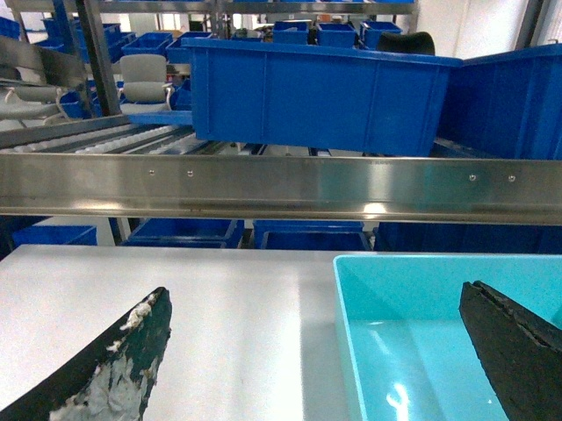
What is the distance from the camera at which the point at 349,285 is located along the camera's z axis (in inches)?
16.99

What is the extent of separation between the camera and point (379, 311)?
45.3 cm

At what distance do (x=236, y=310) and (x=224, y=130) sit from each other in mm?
339

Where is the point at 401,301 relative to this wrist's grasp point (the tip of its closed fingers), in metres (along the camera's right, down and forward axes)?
(0.135, 0.084, 0.346)

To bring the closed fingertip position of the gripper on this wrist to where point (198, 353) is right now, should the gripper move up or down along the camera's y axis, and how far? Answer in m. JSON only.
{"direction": "down", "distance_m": 0.138}

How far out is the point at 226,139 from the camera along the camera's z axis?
2.162 feet

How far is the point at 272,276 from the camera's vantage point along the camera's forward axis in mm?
545

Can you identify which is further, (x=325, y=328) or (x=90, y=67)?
(x=90, y=67)

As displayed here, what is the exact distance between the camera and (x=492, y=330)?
0.09m

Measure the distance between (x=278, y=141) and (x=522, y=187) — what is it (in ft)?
1.31

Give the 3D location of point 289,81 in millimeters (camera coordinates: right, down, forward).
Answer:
(1, -235, 606)

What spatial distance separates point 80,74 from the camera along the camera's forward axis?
113.9 centimetres

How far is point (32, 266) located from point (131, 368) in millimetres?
626

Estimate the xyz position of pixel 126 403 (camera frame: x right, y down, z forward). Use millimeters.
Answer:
(-35, 41, 77)

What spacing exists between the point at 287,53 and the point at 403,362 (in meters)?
0.50

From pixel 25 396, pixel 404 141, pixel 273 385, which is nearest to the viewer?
pixel 25 396

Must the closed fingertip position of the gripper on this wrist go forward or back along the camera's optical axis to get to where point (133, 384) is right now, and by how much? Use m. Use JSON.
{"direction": "back", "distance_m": 0.021}

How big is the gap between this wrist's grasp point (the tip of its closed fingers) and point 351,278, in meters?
0.34

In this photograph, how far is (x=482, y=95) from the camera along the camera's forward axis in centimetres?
62.4

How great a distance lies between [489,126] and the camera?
0.60 meters

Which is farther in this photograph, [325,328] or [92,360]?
[325,328]

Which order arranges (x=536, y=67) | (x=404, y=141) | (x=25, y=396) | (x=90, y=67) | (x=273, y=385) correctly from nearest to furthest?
1. (x=25, y=396)
2. (x=273, y=385)
3. (x=536, y=67)
4. (x=404, y=141)
5. (x=90, y=67)

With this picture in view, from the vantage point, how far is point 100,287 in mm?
525

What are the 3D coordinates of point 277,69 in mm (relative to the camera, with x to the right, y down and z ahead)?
(-19, -252, 599)

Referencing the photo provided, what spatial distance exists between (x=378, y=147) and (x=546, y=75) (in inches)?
10.28

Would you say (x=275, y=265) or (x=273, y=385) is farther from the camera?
(x=275, y=265)

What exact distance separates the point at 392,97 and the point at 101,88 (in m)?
1.00
